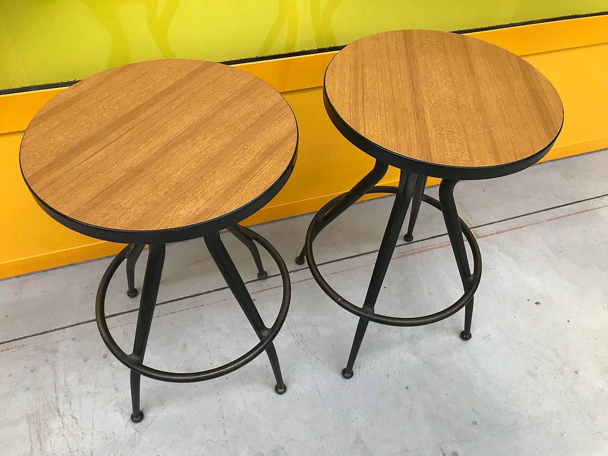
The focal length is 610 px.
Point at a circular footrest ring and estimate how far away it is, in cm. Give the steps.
Location: (204, 373)
Endpoints: (104, 340), (288, 308)
Span in the image = sqrt((288 - 104)**2 + (340 - 308)**2) = 187 px
Real span ~ 34.6 cm
Distance = focal length * real span / span in the image = 610 * 34.6 / 187 = 112.9 cm
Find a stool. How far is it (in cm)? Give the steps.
Location: (165, 180)
Endpoints: (126, 66), (228, 370)
Span in the image = sqrt((228 - 126)**2 + (370 - 66)**2) = 321 px
Real span ~ 50.6 cm
Distance = focal length * real span / span in the image = 610 * 50.6 / 321 = 96.2 cm
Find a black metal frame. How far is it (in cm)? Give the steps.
Location: (387, 249)
Endpoints: (351, 377), (405, 171)
Span in the image = sqrt((405 - 351)**2 + (377 - 171)**2) = 213 px
Real span ~ 42.4 cm
Distance = focal length * real span / span in the image = 610 * 42.4 / 213 = 121.4 cm
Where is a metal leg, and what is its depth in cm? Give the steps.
Location: (382, 261)
Endpoints: (346, 377), (410, 173)
Span in the image = sqrt((410 - 346)**2 + (377 - 173)**2) = 214 px
Real span ~ 40.5 cm
Distance = focal length * real span / span in the image = 610 * 40.5 / 214 = 115.4 cm
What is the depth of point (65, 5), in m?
1.15
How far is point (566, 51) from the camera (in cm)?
163.8
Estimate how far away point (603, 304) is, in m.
1.51
